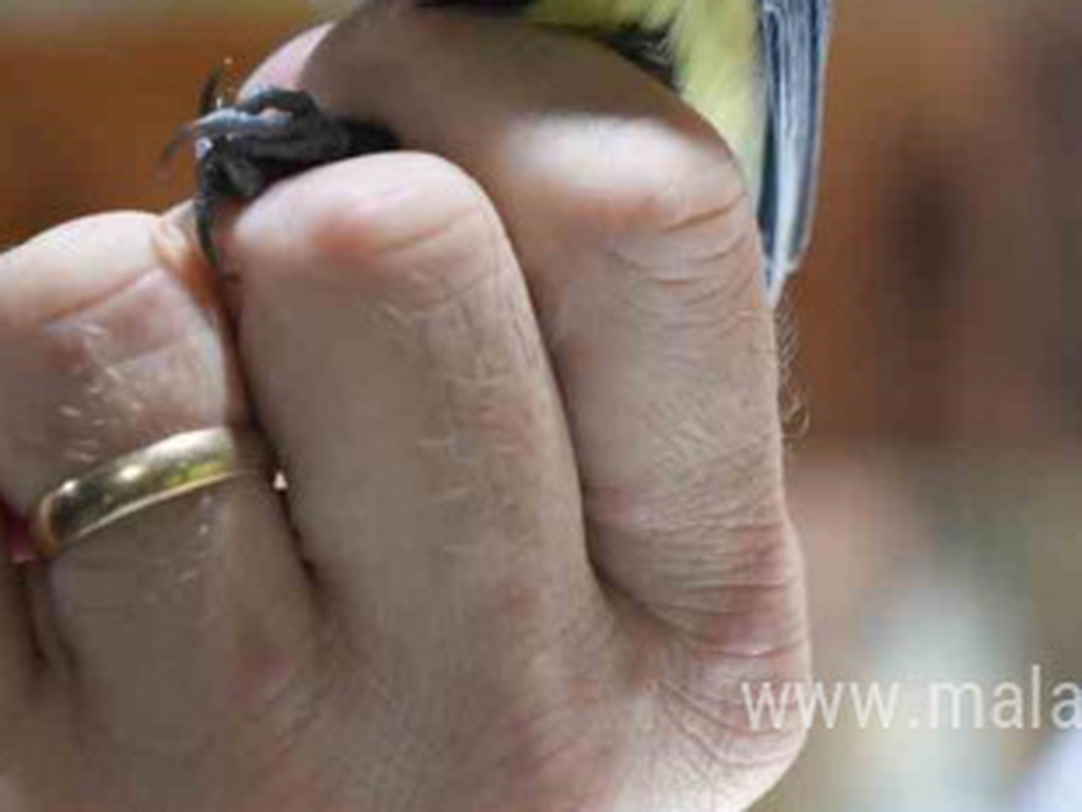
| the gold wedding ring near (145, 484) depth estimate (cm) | 28 |
